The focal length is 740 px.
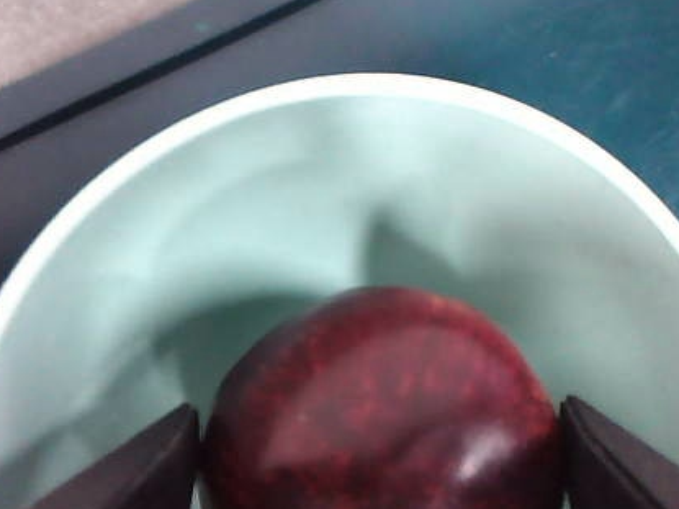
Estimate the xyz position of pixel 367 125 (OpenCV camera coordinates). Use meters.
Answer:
(0.005, -0.022, 0.125)

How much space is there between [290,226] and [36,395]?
56 mm

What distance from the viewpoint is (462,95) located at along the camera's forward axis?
0.385 ft

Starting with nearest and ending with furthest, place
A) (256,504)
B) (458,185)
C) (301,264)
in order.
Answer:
(256,504) → (458,185) → (301,264)

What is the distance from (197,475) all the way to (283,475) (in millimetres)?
23

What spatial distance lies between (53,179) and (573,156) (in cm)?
11.0

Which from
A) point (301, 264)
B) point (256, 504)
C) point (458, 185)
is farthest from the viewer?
point (301, 264)

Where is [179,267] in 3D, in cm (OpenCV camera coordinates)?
(-3.0, 0.2, 14.1)

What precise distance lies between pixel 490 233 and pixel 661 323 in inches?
1.42

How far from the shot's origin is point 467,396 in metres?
0.106

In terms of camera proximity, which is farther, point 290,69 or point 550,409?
point 290,69

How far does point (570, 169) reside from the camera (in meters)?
0.122

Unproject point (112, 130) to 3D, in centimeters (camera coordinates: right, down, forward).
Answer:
(-5.0, -2.8, 16.7)

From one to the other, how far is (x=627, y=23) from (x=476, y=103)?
0.293 feet

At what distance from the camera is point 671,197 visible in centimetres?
17.8

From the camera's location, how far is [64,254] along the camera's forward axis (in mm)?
112

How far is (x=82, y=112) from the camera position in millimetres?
168

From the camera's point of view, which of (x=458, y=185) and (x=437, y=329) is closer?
(x=437, y=329)

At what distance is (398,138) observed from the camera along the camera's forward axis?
5.07 inches

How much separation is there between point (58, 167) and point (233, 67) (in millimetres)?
44

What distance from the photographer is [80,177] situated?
16.6 centimetres

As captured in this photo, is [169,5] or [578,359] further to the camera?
[169,5]

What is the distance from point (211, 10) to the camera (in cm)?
17.1
